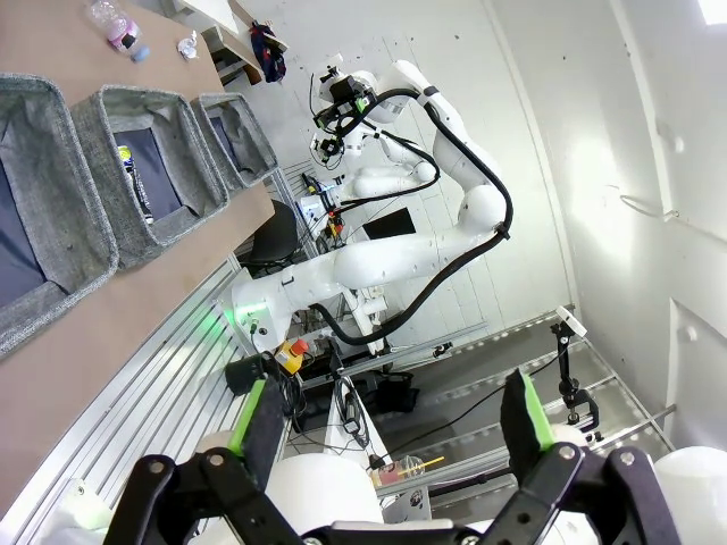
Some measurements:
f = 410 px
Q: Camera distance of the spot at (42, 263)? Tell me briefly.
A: Roughly 0.33 metres.
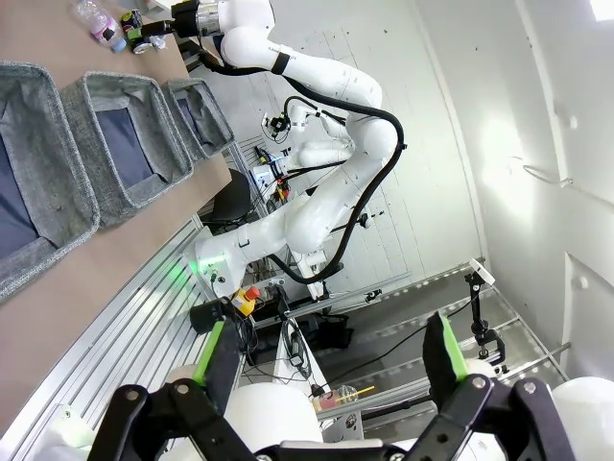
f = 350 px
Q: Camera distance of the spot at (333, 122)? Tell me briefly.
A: Roughly 2.08 metres.
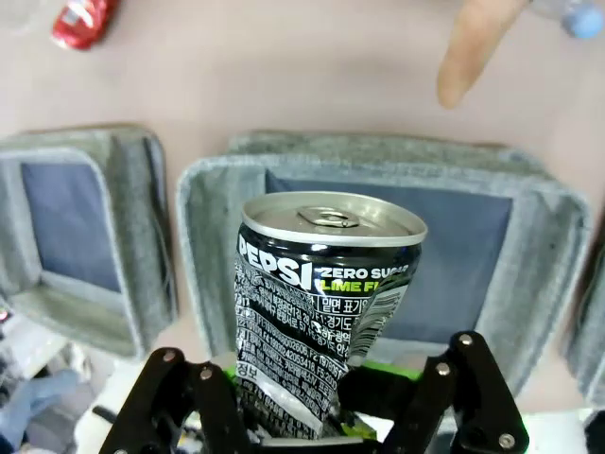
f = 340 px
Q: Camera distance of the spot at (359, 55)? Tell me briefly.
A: Roughly 0.24 metres.
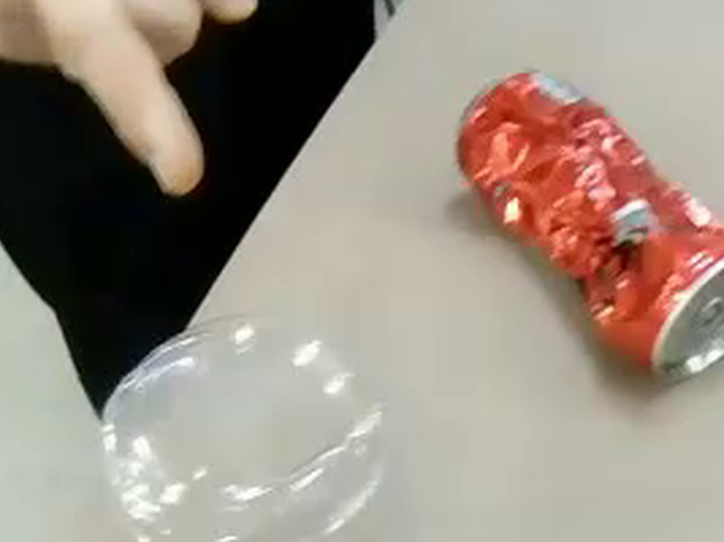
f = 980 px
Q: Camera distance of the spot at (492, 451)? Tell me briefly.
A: Roughly 0.30 metres.
